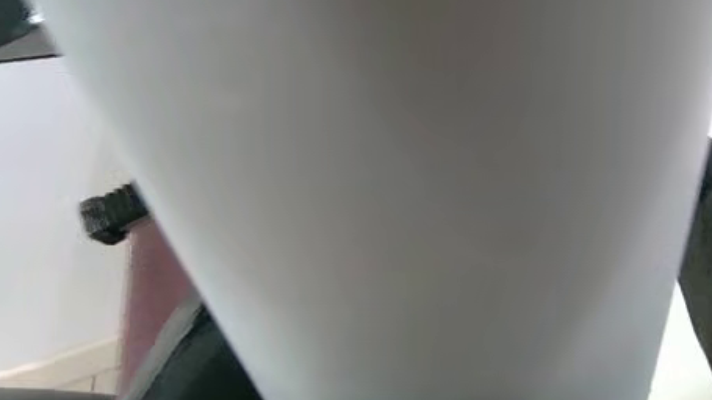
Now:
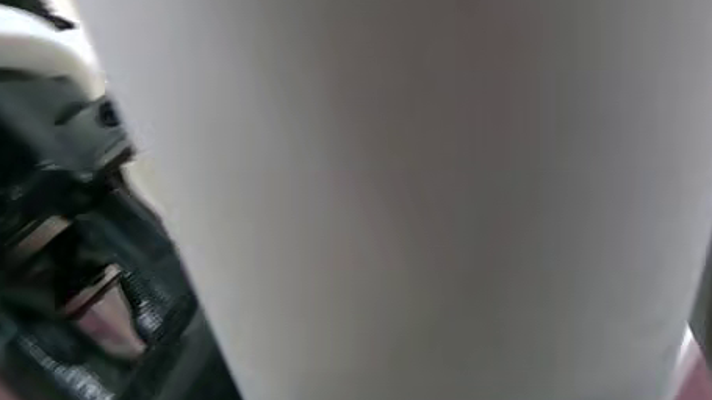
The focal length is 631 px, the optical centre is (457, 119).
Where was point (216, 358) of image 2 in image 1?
on the gripper
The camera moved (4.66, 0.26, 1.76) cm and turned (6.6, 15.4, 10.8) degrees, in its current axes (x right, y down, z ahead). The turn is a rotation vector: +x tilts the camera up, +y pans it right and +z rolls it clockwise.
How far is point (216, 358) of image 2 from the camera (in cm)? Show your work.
Match in image 1: it moves with the camera, so can't triangulate
Depth by eye ≈ 6.7 cm
